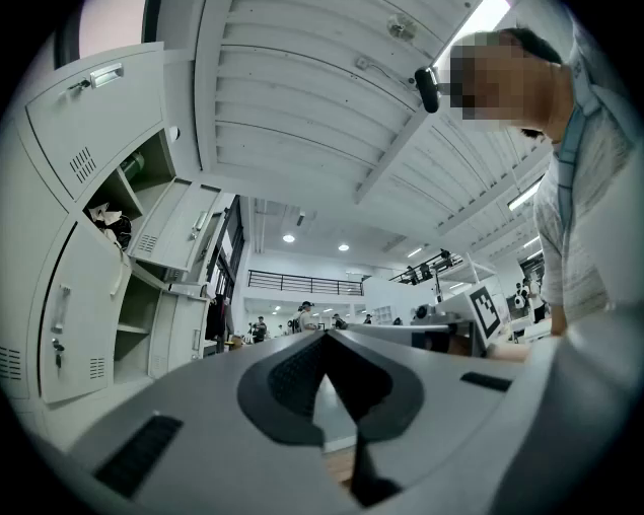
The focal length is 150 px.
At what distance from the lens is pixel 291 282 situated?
5.609 m

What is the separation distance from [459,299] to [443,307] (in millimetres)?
29

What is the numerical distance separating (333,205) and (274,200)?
2.309ft

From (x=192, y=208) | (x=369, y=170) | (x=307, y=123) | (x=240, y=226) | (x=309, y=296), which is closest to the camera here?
(x=192, y=208)

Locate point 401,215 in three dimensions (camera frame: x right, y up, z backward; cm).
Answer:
(122.6, 65.5, -218.5)

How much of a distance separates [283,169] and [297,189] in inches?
11.09

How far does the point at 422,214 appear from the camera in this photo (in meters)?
2.250

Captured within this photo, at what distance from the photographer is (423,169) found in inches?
60.96

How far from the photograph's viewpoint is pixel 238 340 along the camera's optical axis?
3.906 meters

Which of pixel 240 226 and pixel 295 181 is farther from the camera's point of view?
pixel 240 226

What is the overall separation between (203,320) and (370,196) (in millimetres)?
1943

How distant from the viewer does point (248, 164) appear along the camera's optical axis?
1500 millimetres

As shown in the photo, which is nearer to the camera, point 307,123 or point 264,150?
point 307,123

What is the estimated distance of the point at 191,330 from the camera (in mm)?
540

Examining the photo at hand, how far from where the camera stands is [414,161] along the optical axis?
146.7cm

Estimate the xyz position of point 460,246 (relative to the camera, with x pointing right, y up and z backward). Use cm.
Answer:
(328.1, 25.1, -289.6)

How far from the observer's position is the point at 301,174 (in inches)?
65.64

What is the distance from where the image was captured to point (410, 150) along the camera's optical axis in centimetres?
119.3

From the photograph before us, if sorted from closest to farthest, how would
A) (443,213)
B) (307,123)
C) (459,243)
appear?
(307,123), (443,213), (459,243)

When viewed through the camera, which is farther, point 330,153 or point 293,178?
point 293,178

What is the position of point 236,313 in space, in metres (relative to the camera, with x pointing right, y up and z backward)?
(-2.745, -1.819, -4.433)

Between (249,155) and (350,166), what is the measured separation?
3.703 ft

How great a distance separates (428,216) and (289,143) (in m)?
2.405
